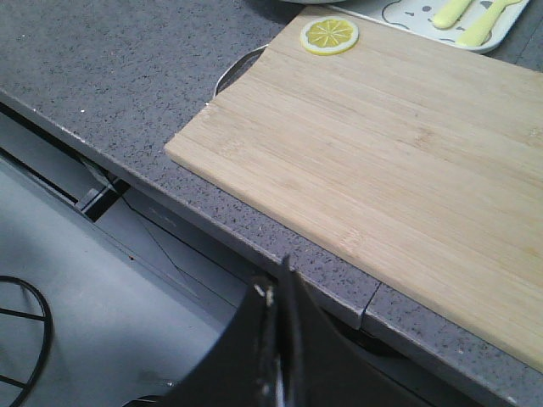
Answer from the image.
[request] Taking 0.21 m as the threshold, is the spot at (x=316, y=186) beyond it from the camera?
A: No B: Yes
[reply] B
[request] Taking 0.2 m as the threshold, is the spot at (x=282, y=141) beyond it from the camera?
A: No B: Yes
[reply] B
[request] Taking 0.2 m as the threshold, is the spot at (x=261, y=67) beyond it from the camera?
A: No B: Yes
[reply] B
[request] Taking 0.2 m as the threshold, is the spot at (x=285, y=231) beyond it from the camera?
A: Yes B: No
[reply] A
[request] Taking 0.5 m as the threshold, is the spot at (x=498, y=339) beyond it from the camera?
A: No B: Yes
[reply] A
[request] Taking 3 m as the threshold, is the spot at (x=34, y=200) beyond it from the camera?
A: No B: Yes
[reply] A
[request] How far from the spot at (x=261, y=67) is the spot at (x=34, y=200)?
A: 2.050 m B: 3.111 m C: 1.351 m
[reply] C
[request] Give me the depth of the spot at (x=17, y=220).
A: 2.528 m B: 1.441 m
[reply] B
